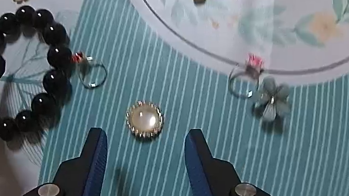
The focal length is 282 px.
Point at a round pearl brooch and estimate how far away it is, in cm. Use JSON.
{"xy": [145, 115], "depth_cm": 14.6}
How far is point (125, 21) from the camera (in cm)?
16.7
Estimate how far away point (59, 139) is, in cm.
15.7
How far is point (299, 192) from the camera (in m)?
0.119
